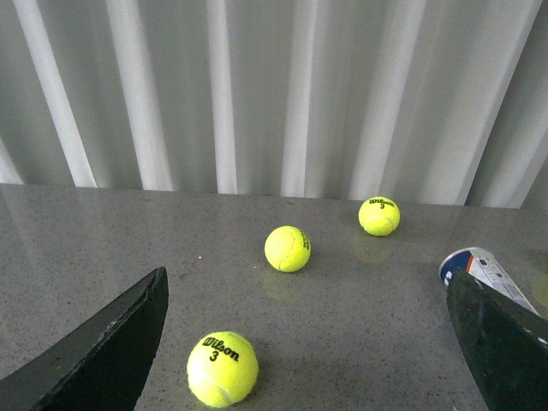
To point right at the tennis ball at (221, 366), the image-frame shift for the gripper is down.
The horizontal offset in the image from the tool tip to the can at (474, 260) is 25 centimeters to the right.
Projected onto the approach axis, the distance from the fingertips to the tennis ball at (221, 366) comes to 12 centimeters.
The horizontal offset in the image from the tool tip to the tennis ball at (221, 366) is 6 centimeters to the left.
Ignoring sideways offset, the can at (474, 260) is ahead of the fingertips along the gripper's axis by 27 centimeters.
